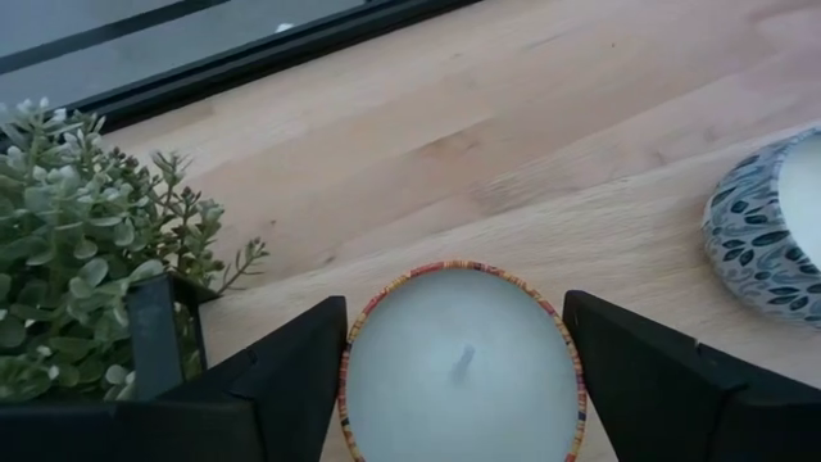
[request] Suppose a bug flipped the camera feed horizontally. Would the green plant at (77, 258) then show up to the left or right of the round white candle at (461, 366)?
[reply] right
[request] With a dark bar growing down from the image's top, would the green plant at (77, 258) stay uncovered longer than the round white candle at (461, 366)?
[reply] no
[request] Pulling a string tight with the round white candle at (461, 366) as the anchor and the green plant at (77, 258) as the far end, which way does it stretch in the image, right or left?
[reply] left
